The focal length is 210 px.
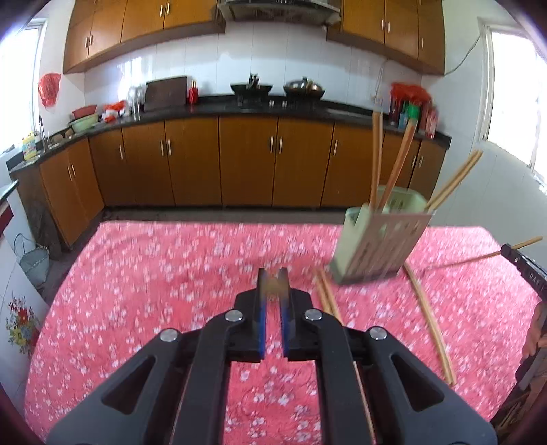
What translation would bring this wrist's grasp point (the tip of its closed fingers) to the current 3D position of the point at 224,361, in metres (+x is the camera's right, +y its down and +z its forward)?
(-0.014, 0.007, -0.078)

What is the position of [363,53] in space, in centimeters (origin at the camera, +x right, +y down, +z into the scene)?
(84.2, -157.1, 132.8)

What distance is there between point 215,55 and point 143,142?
97.2 centimetres

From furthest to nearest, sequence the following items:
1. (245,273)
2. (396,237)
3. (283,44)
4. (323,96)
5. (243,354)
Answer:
(323,96), (283,44), (245,273), (396,237), (243,354)

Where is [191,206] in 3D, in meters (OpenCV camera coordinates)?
(-0.649, -0.137, 1.610)

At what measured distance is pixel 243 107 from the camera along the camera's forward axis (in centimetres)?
124.4

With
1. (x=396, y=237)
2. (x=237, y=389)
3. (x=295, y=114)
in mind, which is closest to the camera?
(x=237, y=389)

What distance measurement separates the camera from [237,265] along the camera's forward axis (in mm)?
325

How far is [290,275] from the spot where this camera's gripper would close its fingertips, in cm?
19.5

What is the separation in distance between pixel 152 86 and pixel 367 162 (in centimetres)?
193.4

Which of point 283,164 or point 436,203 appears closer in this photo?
point 436,203

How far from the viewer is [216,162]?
1349 mm

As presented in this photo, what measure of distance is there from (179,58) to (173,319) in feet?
6.66

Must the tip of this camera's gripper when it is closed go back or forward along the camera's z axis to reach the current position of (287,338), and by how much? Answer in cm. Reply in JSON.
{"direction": "back", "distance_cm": 6.3}

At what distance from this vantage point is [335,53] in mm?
1349

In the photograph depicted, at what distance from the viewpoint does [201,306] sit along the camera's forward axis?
25.8cm

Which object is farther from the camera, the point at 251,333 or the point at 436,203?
the point at 436,203

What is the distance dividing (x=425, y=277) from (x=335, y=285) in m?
0.20

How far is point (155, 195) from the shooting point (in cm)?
145.4

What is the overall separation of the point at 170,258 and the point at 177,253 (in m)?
0.02

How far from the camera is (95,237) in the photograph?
0.33 m

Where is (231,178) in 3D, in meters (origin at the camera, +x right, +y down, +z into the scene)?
(-0.283, -0.315, 1.433)

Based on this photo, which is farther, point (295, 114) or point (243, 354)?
point (295, 114)

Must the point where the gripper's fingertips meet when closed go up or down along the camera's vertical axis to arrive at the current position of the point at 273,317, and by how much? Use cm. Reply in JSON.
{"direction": "down", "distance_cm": 8.8}

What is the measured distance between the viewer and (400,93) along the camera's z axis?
4.600 ft

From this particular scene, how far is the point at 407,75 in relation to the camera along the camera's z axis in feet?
4.62

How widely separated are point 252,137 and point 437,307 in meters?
1.30
